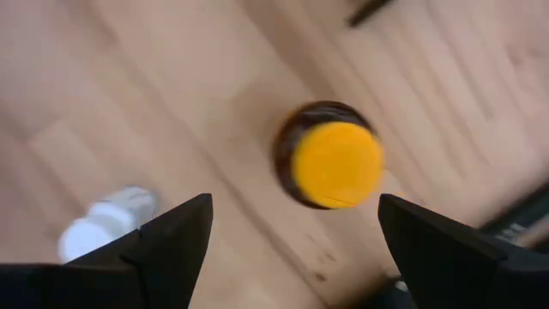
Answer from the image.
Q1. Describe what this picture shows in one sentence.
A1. A blurry view looking down past two dark gripper fingers at a wooden surface, with a round yellow-topped dark object between them, a white object at the lower left and dark items along the right and top edges.

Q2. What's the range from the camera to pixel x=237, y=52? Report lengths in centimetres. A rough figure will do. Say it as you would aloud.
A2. twenty-seven centimetres

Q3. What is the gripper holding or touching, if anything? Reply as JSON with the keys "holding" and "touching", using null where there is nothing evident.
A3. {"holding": null, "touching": null}

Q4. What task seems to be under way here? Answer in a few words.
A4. Possibly reaching to pick up an object

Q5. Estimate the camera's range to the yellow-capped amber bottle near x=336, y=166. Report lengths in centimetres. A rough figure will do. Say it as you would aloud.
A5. fourteen centimetres

